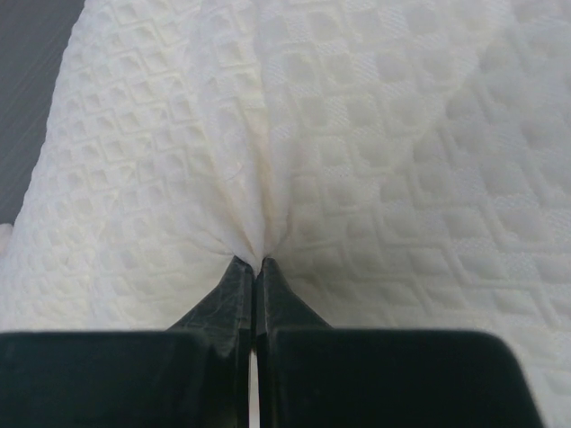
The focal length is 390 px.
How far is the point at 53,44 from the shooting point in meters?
0.42

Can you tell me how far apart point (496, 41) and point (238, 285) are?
11.0cm

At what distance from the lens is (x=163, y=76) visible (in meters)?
0.18

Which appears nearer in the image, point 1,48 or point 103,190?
point 103,190

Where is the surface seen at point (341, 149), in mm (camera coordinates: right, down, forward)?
(19, -22, 136)

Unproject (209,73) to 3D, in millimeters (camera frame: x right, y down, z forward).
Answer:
(-32, -59, 162)

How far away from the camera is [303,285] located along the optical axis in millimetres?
148

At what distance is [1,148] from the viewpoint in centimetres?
42.7

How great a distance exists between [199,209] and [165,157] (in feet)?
0.10

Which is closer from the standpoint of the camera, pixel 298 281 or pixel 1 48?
pixel 298 281

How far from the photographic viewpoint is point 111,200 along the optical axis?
182 mm

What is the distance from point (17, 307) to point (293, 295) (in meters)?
0.20

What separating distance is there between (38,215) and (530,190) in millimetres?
227

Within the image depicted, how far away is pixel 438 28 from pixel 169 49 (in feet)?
0.38

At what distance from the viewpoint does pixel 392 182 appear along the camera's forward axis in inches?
5.25

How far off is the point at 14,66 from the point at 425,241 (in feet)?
1.66

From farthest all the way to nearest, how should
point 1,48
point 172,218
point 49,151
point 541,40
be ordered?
1. point 1,48
2. point 49,151
3. point 172,218
4. point 541,40

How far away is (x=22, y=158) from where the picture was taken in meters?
0.41

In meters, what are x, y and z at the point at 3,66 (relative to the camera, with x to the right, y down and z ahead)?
(-0.334, -0.175, 0.439)

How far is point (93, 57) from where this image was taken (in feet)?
0.65

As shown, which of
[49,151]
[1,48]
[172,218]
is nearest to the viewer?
[172,218]

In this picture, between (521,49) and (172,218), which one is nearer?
(521,49)

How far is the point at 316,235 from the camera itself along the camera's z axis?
0.14 m
